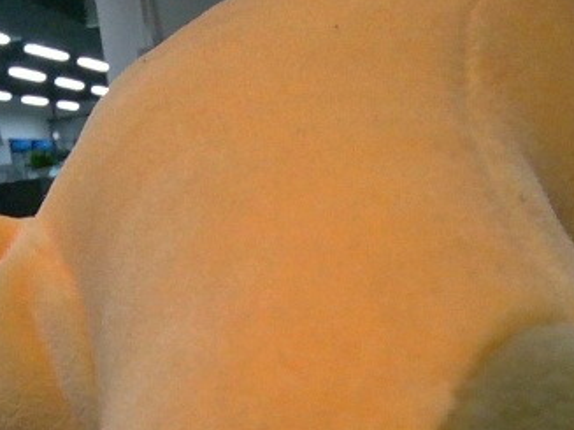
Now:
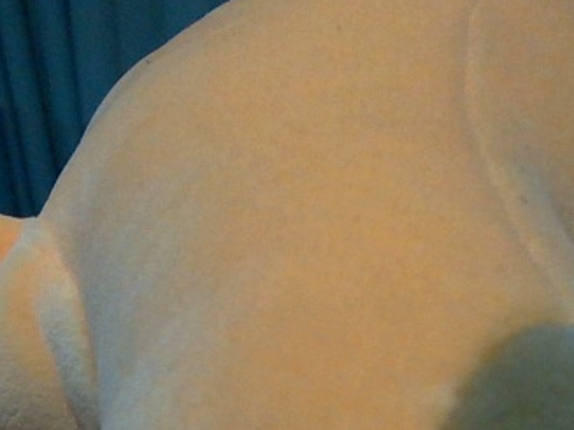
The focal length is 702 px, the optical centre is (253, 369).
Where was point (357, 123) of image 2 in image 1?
moved
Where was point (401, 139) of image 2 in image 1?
moved
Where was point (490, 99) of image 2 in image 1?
moved
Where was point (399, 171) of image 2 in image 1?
moved
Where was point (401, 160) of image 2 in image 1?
moved
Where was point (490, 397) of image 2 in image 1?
on the gripper
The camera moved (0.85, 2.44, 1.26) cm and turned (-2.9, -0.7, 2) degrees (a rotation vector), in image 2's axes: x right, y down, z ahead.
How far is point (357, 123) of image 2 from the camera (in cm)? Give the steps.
Match in image 1: it moved, so can't triangulate
Estimated depth ≈ 8.1 cm
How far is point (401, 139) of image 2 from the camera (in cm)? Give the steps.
Match in image 1: it moved, so can't triangulate
Estimated depth ≈ 7.8 cm
